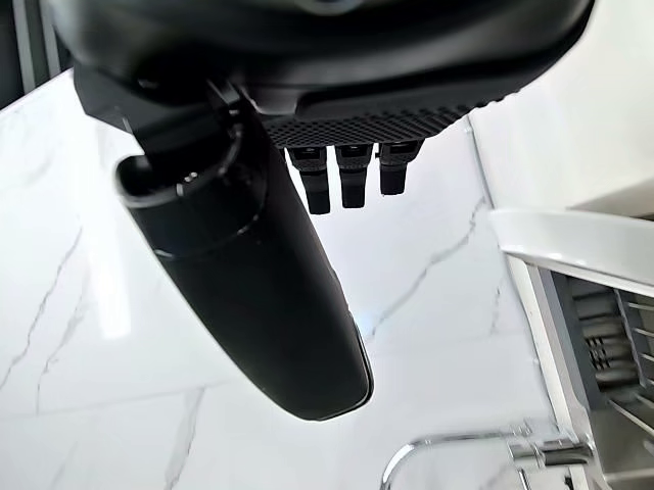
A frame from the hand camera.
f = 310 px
nearer item, point (x=71, y=241) vs point (x=119, y=21): Point (x=119, y=21)
point (x=625, y=370) depth estimate: 37 centimetres
camera proximity point (x=560, y=381) vs point (x=295, y=332): Point (x=295, y=332)
depth to point (x=335, y=408): 9 centimetres
point (x=318, y=188) distance from lens: 18 centimetres
straight-line distance point (x=295, y=332) to point (x=625, y=370): 49 centimetres
direct distance point (x=318, y=188)–point (x=560, y=381): 49 centimetres
